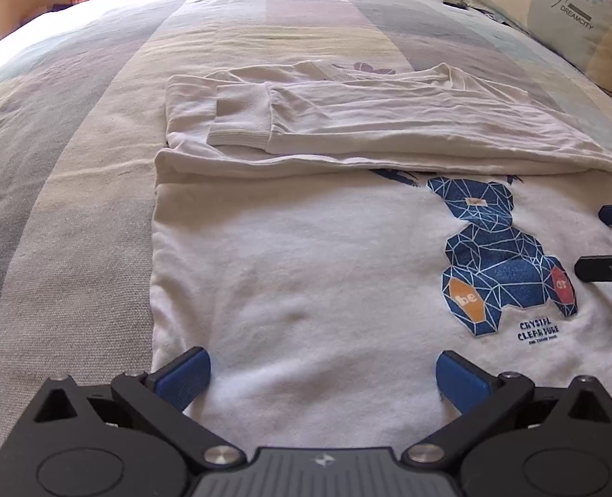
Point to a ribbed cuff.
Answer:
[239,136]

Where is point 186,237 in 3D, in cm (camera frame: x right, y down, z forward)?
(-6.4, -0.7, 18.0)

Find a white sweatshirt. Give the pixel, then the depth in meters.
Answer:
(305,283), 0.170 meters

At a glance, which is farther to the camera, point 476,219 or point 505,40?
point 505,40

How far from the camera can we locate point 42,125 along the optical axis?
0.874 feet

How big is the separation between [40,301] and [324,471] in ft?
0.604

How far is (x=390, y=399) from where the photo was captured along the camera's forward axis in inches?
5.34

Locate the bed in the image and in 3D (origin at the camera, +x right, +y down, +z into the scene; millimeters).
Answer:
(48, 166), at (-211, -70, 222)

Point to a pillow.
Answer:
(575, 17)

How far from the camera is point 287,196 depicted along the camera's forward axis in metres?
0.207

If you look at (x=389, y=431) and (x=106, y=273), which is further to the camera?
(x=106, y=273)

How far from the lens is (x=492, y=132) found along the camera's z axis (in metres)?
0.268

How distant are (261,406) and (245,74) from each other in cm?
29.9

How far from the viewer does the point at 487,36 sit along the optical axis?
1.809 ft

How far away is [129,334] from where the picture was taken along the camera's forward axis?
0.148 metres

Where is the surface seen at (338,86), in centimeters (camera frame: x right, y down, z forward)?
(2.8, -15.0, 29.6)

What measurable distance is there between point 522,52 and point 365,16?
333 mm

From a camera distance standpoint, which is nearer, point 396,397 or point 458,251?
point 396,397

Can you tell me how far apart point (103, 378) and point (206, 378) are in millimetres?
55

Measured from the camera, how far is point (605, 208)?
21.5cm

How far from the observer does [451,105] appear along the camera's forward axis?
0.294 metres
